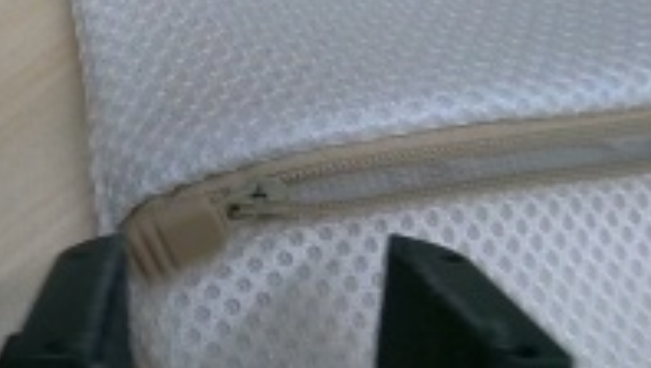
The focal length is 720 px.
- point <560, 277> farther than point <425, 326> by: 3.7 centimetres
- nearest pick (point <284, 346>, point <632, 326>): point <284, 346>
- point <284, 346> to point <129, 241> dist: 2.8 centimetres
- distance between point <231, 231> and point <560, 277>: 5.5 centimetres
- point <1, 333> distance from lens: 11.4 centimetres
